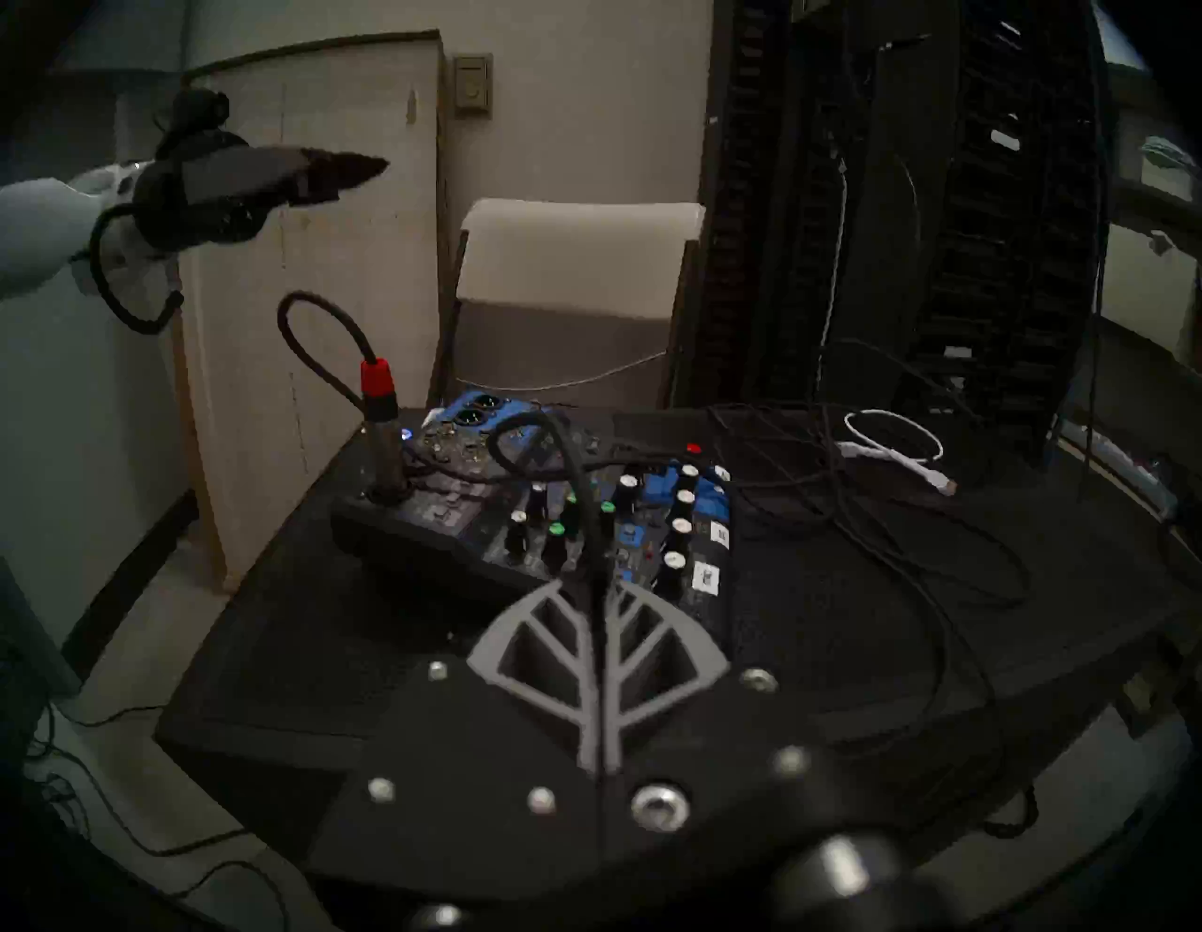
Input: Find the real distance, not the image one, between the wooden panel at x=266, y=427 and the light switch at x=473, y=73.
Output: 91.2 cm
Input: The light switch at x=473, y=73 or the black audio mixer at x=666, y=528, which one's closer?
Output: the black audio mixer
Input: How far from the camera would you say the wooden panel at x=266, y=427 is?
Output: 97.0 cm
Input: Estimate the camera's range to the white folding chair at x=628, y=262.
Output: 81.8 cm
